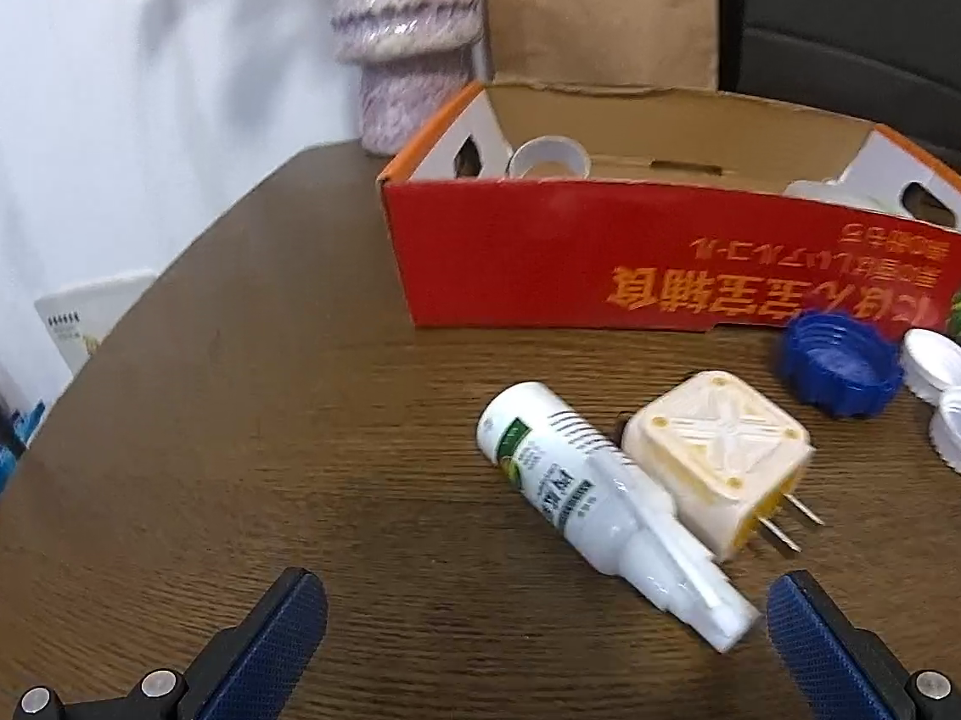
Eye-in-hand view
Judging by the image, which way, down or up, should the red cardboard box @ column 682, row 231 go to reach the small white plastic spray bottle?
A) up
B) down
Answer:
B) down
For horizontal centring in the photo, must the red cardboard box @ column 682, row 231 travel left or right?
A) left
B) right
Answer:
A) left
Fingers open to 0.04 m. Is the small white plastic spray bottle narrow enough for them?
A) Yes
B) No
Answer:
A) Yes
